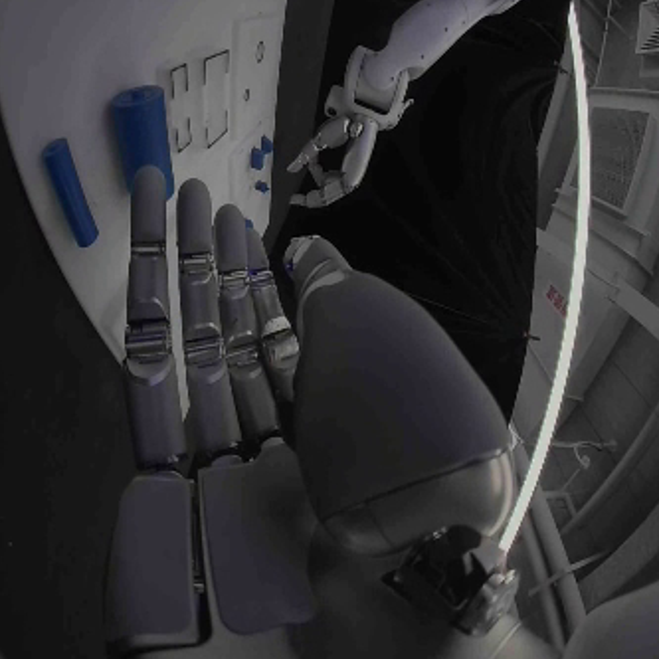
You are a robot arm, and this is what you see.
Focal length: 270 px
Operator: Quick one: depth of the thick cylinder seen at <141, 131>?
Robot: 115 millimetres
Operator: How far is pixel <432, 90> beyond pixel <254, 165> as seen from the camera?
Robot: 486 millimetres
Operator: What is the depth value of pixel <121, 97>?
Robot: 100 millimetres
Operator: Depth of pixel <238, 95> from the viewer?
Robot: 242 millimetres
